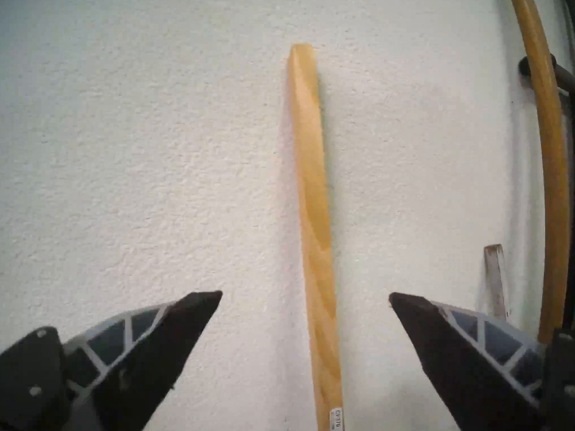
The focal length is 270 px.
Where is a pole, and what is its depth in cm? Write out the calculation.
Location: (311, 189)
Edge pixels: (303, 276), (334, 273)
Size in the image = √((334 − 303)² + (276 − 273)²) = 31 px
Actual size ≈ 2.5 cm
Depth = focal length × actual size / size in the image = 270 × 2.5 / 31 = 21.8 cm
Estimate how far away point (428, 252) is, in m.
0.328
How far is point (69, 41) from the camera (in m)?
0.162
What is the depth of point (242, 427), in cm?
26.2
